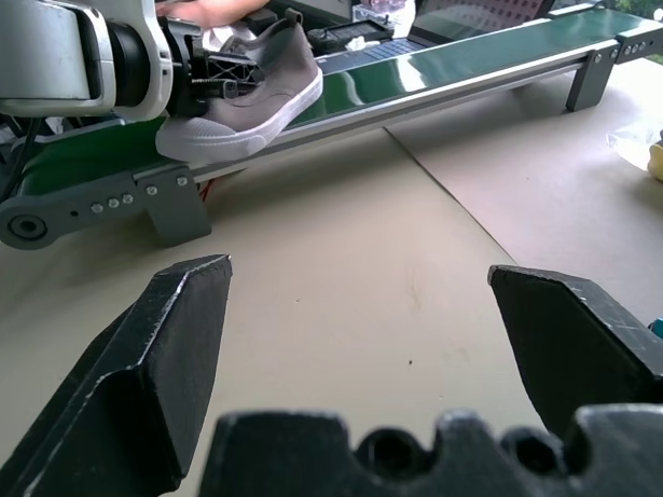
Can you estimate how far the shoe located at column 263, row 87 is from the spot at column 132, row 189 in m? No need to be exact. 0.13 m
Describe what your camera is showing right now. My open black gripper jaws are over a beige tabletop, and beyond them another robot arm's gripper is at a grey-taupe shoe beside a green conveyor belt.
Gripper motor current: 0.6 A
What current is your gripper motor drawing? 0.6 A
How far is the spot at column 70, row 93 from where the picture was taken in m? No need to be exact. I'd estimate 0.22 m.
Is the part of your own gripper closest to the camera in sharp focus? No, the nearest part at the bottom edge is blurry.
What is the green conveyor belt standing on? The conveyor belt is standing on the beige tabletop.
